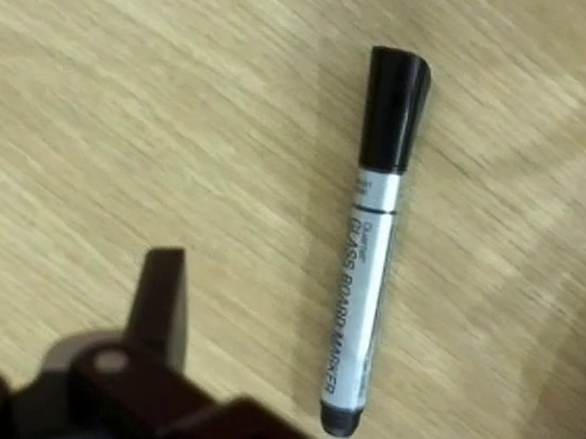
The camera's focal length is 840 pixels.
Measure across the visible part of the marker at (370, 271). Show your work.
Actual span ~ 13.5 cm
Endpoints: (347, 436), (403, 50)
Span in pixels = sqrt((403 - 347)**2 + (436 - 50)**2) = 390 px
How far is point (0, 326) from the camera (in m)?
0.298
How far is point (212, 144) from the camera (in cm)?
28.4
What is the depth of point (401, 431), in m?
0.303
